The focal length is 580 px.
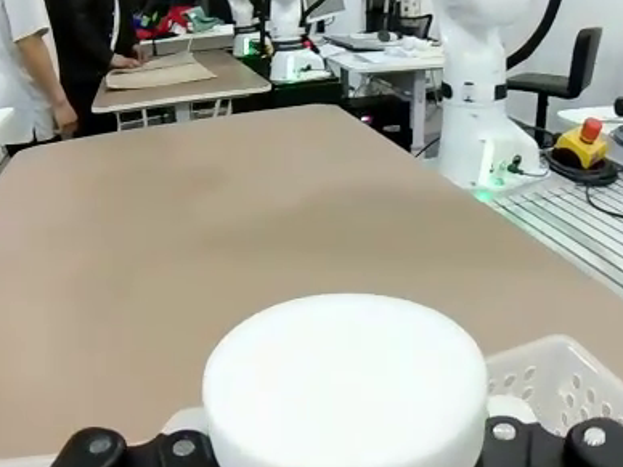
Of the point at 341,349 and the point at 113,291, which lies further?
the point at 113,291

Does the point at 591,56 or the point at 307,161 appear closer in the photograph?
the point at 307,161

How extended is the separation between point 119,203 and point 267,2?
2.137 meters

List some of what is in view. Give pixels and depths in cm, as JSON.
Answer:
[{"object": "white cap", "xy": [347, 397], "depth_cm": 9.6}]

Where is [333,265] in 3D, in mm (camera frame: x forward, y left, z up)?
(502, -18, -28)

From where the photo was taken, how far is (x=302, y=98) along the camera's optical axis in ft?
6.638

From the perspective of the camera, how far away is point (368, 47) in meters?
2.360

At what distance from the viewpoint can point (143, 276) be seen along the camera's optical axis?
0.502 metres

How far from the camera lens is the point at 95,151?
35.05 inches

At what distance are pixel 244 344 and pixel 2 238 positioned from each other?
598 millimetres

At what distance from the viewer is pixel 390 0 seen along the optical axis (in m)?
4.428

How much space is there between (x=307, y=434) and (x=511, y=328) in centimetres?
34.1

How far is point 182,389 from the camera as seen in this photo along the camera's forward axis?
0.360 m

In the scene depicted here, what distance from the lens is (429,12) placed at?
4.566 m

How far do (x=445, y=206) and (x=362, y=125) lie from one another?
1.138 ft

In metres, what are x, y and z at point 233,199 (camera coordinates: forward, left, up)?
(0.660, 0.089, 0.038)

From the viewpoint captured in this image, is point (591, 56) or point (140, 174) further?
point (591, 56)

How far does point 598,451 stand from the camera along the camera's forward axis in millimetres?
93
